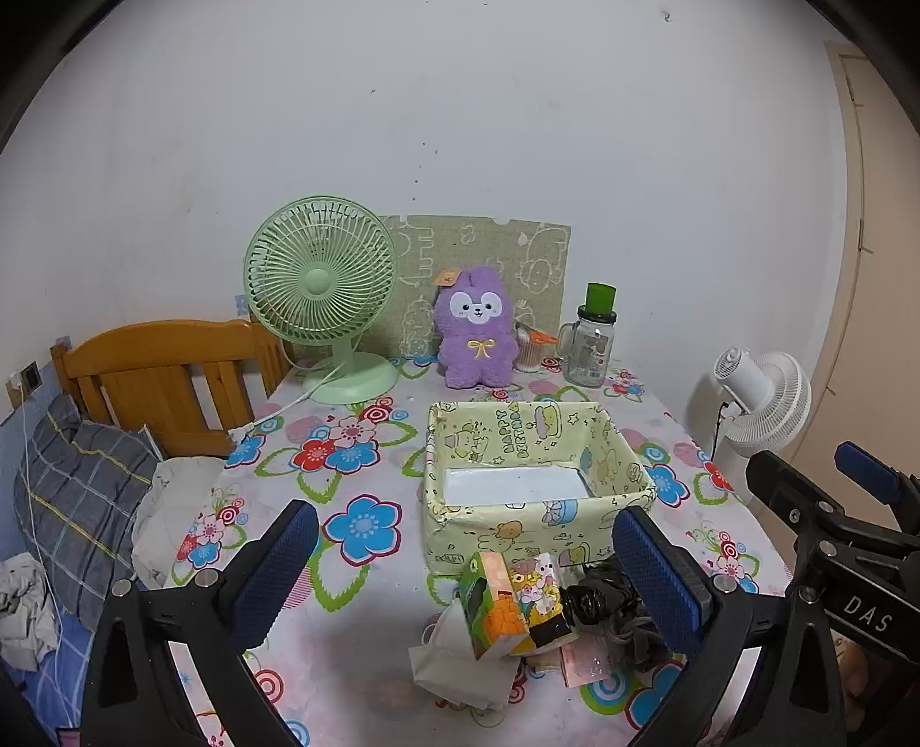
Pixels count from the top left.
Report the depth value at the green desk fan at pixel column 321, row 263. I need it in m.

about 0.394 metres

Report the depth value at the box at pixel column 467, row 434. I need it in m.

about 0.386 metres

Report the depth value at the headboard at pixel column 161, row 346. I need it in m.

about 0.589 metres

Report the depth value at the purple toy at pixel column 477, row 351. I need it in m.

about 0.579 metres

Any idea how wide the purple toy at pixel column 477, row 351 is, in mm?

about 122 millimetres

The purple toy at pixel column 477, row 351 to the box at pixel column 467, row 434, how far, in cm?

about 22.8 centimetres

